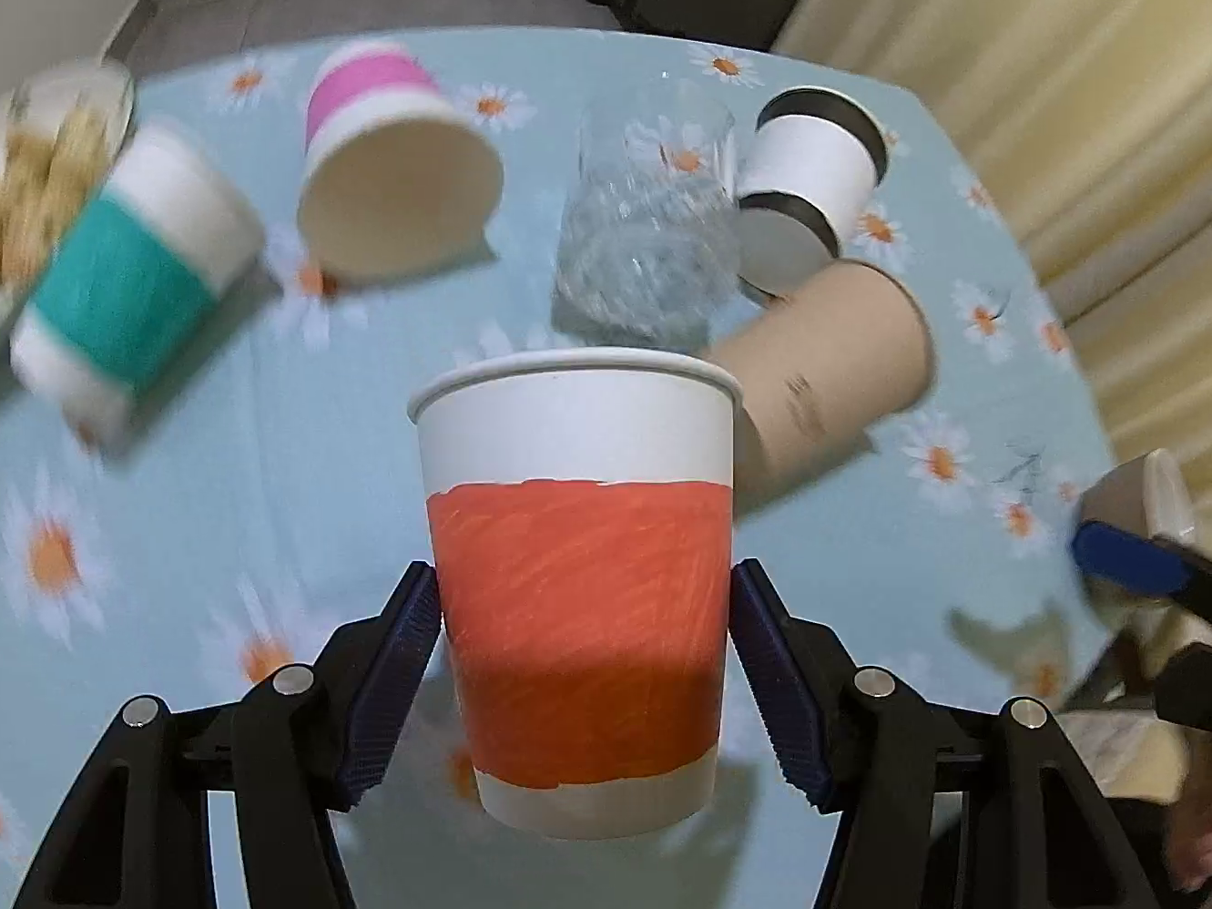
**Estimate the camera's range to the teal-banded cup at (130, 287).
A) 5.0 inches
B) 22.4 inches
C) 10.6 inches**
A)

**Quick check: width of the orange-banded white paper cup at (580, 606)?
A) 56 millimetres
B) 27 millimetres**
A)

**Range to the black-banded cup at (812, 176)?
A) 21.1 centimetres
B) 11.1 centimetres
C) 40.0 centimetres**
A)

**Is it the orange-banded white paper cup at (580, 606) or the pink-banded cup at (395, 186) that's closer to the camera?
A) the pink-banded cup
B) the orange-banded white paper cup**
B)

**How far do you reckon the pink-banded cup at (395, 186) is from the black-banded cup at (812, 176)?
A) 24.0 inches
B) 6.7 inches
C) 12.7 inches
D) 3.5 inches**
B)

